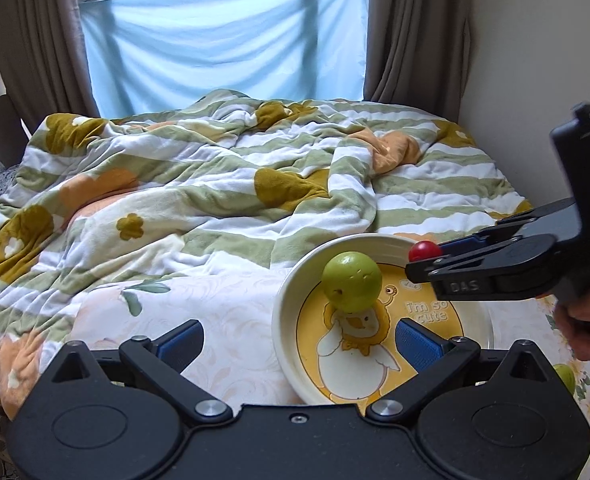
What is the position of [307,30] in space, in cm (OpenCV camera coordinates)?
(5.0, -93.9, 109.5)

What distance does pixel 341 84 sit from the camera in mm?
1304

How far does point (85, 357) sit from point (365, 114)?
44.49 inches

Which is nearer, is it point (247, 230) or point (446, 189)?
point (247, 230)

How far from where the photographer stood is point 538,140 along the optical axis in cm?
70.2

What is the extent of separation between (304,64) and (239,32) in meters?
0.340

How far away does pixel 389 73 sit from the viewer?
1106 mm

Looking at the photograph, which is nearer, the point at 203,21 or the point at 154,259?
the point at 154,259

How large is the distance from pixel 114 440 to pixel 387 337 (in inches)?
9.61

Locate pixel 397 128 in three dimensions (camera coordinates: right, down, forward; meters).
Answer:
(0.354, -0.393, 0.948)

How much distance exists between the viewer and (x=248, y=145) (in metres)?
0.886

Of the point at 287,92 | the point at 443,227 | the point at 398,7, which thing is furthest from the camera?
the point at 287,92

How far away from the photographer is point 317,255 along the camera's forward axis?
0.921ft

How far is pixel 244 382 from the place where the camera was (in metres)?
0.228

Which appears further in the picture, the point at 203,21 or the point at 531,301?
the point at 203,21

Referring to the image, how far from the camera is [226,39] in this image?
3.540 ft

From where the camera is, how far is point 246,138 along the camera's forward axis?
0.919 meters

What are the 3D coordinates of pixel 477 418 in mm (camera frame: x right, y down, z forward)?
(40, 39, 48)

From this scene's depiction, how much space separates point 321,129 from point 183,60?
786 mm

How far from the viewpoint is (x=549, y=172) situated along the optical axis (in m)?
0.680

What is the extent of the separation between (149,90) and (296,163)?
37.05 inches

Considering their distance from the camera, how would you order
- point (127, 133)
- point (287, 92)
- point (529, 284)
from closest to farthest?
point (529, 284) → point (127, 133) → point (287, 92)

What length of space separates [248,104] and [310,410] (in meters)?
1.109
